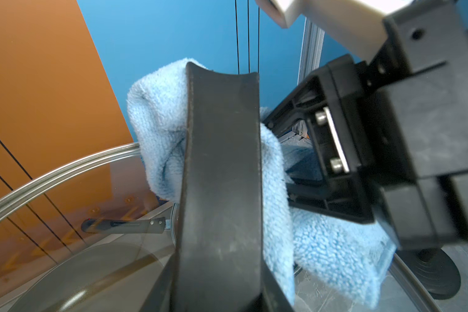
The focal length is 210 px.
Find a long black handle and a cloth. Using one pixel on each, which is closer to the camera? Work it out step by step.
Long black handle: at (93, 226), depth ≈ 42.8 cm
Cloth: at (345, 252), depth ≈ 10.9 cm
Compare the depths: 10.9 < 42.8
Closer: cloth
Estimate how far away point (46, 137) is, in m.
0.395
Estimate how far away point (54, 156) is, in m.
0.418
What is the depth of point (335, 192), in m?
0.095
